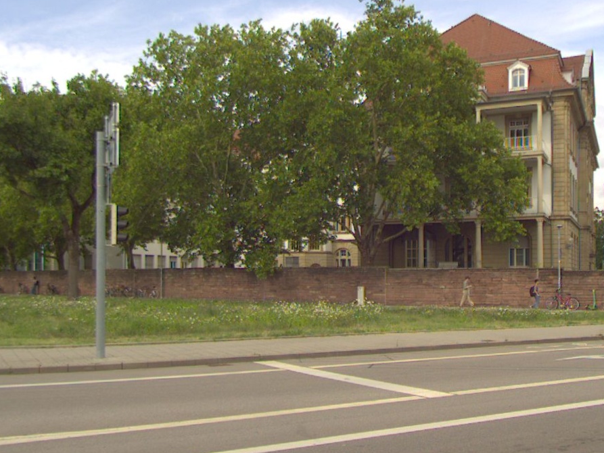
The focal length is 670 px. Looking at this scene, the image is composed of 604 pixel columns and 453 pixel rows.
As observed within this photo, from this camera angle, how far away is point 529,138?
2004 inches

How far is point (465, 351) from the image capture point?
49.6 ft

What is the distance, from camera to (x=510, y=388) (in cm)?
954

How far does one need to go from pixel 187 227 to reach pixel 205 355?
38582 mm

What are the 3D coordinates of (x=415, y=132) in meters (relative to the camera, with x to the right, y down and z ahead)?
(6.34, -4.95, 37.00)

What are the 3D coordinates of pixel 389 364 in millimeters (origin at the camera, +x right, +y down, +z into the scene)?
(1715, 2611, 12876)

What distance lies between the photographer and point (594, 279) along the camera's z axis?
37174 millimetres

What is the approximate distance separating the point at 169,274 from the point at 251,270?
7.87m

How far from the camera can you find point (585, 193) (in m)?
65.9

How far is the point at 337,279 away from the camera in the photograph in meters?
43.3

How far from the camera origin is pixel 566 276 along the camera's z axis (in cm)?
3754

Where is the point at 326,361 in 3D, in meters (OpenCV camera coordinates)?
(0.51, 2.67, 13.60)

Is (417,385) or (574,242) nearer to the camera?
(417,385)

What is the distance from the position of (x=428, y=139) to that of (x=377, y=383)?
28.8 m

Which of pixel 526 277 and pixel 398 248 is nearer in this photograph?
pixel 526 277

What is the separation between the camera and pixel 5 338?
51.4ft

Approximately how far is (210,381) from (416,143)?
29057 millimetres

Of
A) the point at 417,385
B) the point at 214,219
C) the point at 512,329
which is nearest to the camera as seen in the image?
the point at 417,385

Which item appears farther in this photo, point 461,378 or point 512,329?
point 512,329

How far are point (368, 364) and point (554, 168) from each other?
41.5 metres

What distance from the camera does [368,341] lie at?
16.7m

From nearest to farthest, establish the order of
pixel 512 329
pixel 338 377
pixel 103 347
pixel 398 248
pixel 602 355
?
pixel 338 377 < pixel 602 355 < pixel 103 347 < pixel 512 329 < pixel 398 248

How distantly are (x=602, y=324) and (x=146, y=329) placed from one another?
1519 cm
